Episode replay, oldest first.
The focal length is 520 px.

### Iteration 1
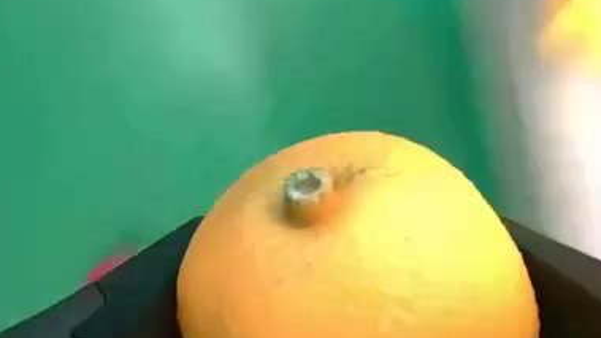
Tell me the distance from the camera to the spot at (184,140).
21.1 cm from the camera.

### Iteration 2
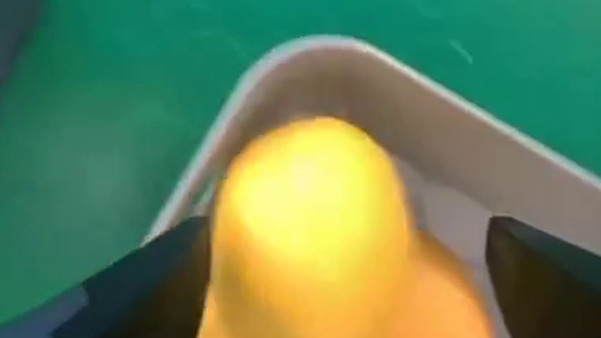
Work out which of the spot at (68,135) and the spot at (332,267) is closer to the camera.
The spot at (332,267) is the nearer one.

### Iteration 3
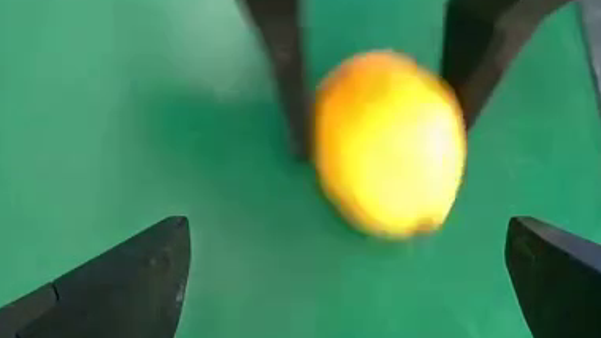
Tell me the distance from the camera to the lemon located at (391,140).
Around 15.4 cm.
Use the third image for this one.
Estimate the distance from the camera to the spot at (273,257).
19.0 cm from the camera.
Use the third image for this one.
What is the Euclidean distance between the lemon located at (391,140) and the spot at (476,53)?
Straight line: 4.5 cm.
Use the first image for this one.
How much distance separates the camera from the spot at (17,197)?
Looks like 21.2 cm.
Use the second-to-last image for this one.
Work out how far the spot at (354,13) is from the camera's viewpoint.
I'd say 20.9 cm.
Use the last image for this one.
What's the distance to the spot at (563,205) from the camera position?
Around 21.2 cm.
